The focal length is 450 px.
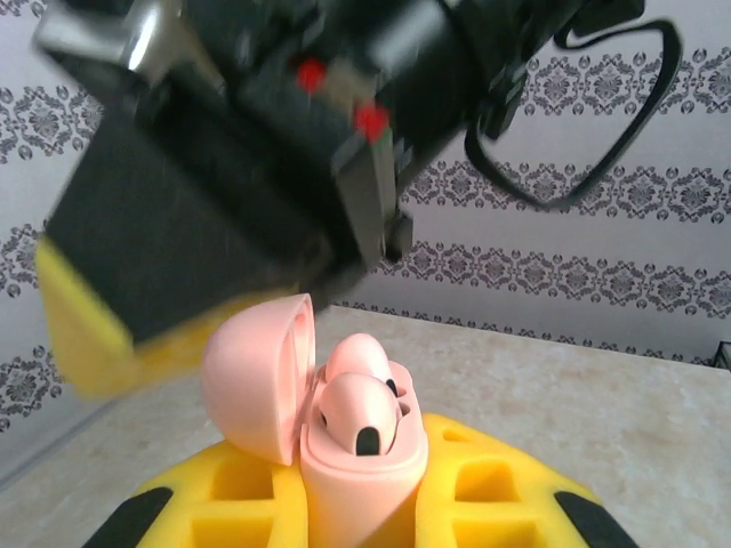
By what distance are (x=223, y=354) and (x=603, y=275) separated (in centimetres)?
68.9

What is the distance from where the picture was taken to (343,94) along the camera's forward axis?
0.260 ft

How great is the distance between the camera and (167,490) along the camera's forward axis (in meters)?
0.063

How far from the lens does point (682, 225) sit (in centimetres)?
57.9

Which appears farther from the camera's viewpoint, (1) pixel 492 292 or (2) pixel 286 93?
(1) pixel 492 292

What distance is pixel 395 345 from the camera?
2.149 feet

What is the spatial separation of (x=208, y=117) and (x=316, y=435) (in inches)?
3.07

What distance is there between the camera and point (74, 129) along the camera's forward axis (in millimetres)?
512

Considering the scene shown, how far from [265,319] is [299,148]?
28 mm

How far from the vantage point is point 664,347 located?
647 mm

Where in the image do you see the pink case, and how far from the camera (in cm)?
[354, 480], 6.3 cm

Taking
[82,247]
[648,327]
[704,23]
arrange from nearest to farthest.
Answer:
[82,247] < [704,23] < [648,327]

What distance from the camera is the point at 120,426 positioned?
527 mm

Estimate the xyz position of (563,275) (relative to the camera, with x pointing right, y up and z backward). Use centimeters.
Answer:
(30.8, 0.3, -66.9)

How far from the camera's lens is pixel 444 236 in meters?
0.724

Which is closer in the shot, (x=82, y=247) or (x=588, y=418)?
(x=82, y=247)

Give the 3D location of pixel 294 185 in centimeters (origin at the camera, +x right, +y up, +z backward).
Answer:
(-1.4, 2.1, -10.2)

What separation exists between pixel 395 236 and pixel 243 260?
0.062 meters
